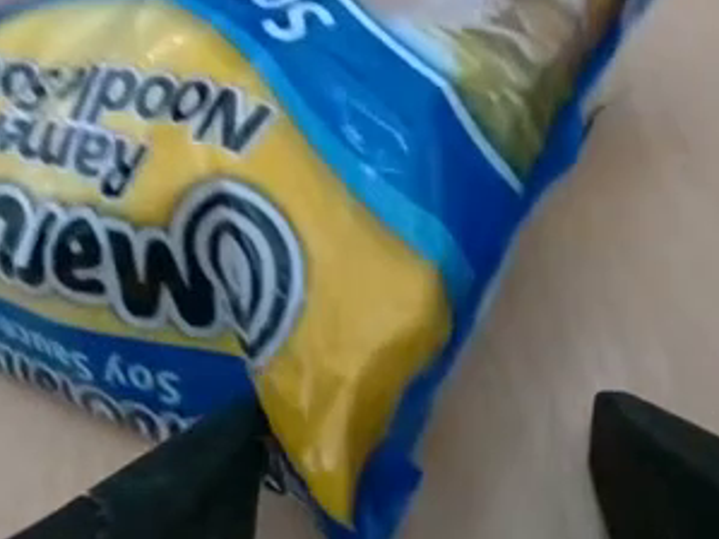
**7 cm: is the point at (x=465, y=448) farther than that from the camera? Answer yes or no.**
Yes

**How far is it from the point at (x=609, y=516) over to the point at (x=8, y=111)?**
About 10.0 cm

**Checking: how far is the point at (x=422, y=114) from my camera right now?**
About 10.0 cm

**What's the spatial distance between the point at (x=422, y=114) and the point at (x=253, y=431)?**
About 4.5 cm

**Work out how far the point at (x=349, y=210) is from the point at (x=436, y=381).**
About 2.3 cm

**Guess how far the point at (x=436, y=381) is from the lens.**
About 9.3 cm

